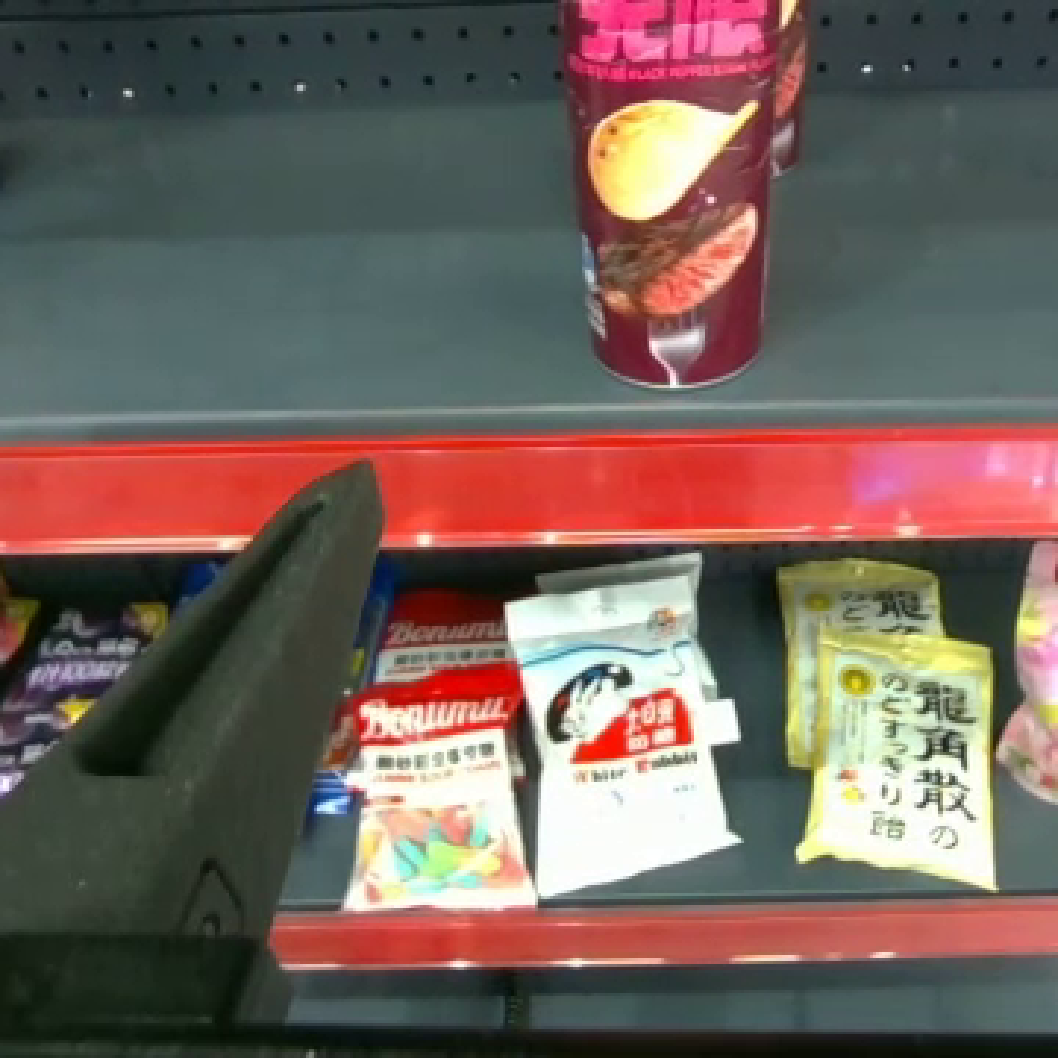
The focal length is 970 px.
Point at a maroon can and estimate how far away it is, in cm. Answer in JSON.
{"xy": [665, 57], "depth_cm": 26.6}
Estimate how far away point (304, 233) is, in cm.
44.5
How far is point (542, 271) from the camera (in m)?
0.411
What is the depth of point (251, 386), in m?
0.354
